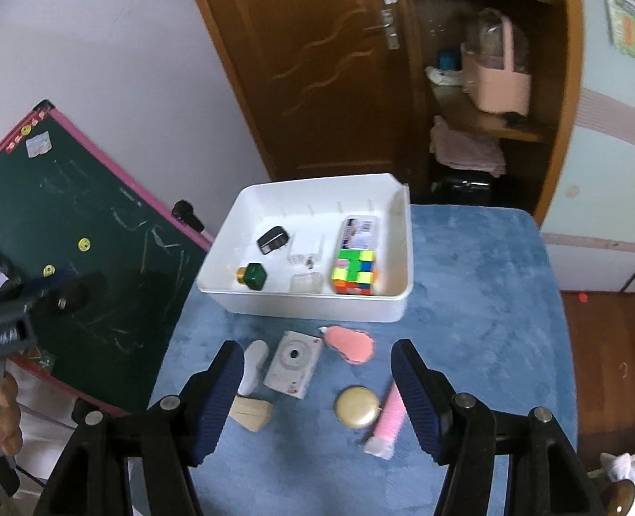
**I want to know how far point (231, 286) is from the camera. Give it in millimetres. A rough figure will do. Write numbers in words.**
four hundred eighty-seven millimetres

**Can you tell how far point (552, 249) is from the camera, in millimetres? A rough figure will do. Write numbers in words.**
seven hundred fifty-eight millimetres

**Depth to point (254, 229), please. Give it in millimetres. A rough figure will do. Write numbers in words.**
five hundred sixty-four millimetres

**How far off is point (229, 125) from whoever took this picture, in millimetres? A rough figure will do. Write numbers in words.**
one thousand two hundred eleven millimetres

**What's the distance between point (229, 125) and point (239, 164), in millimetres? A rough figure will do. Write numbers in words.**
two hundred nine millimetres

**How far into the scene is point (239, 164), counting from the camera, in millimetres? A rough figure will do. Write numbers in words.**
one thousand three hundred twenty-eight millimetres

